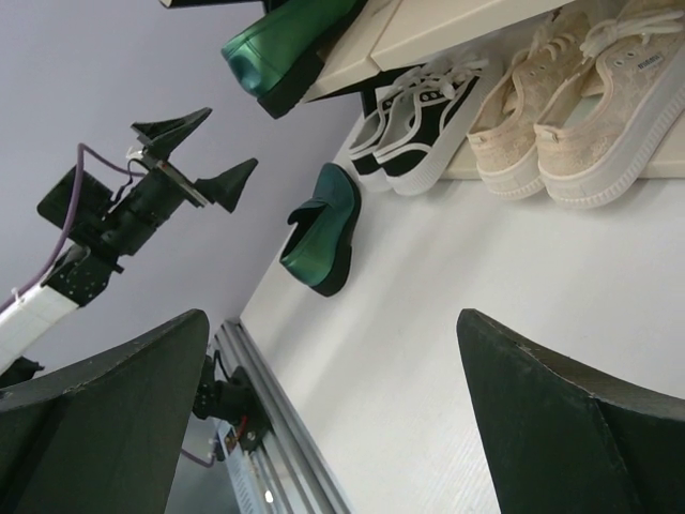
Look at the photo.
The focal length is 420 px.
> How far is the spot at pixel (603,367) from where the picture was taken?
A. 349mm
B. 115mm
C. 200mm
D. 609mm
A. 349mm
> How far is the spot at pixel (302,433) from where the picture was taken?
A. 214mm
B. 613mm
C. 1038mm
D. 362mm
B. 613mm
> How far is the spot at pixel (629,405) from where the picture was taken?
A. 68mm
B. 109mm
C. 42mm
A. 68mm
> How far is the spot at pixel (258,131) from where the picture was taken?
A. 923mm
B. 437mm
A. 923mm
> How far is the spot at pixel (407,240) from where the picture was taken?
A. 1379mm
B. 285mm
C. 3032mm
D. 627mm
D. 627mm
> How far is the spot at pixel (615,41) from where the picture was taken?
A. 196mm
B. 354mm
B. 354mm
